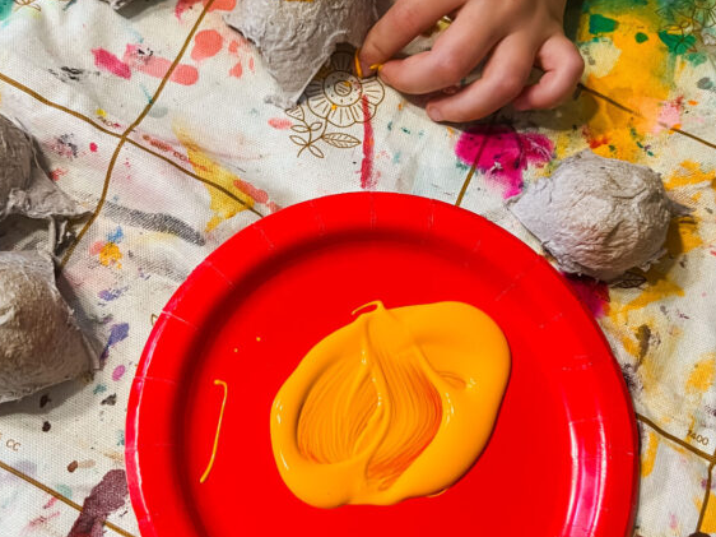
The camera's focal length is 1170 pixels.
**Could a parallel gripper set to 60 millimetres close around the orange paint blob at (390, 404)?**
no

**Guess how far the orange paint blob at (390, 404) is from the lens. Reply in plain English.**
Measured from the camera, the orange paint blob at (390, 404) is 39.0 centimetres away.

